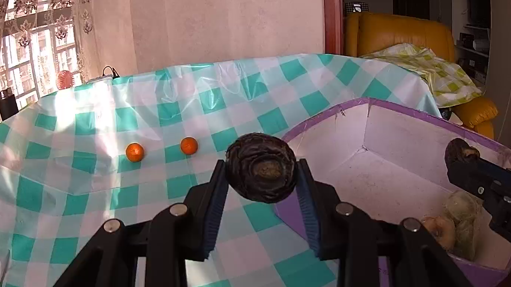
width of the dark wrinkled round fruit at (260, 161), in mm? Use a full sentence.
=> Side to side, the width of the dark wrinkled round fruit at (260, 161) is about 34 millimeters.
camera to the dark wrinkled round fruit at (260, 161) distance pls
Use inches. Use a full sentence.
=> The camera is separated from the dark wrinkled round fruit at (260, 161) by 4.2 inches.
